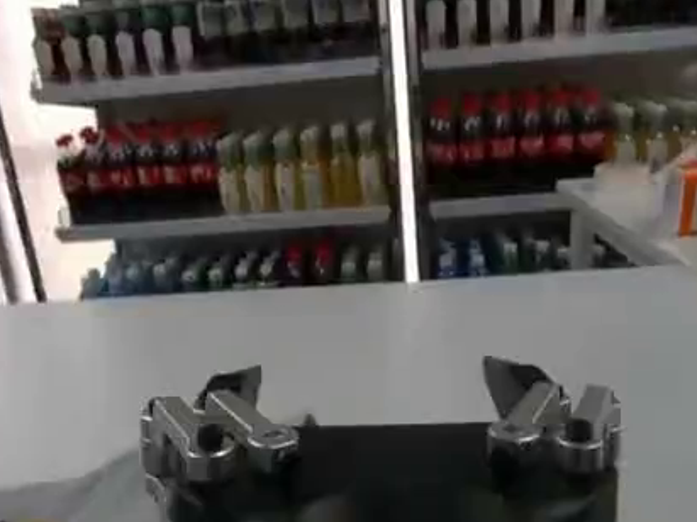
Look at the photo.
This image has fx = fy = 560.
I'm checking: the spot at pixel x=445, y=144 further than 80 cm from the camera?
yes

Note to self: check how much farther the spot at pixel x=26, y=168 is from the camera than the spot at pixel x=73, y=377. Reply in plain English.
Estimated 164 cm.

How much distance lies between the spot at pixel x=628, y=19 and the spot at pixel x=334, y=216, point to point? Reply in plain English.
My estimate is 84 cm.

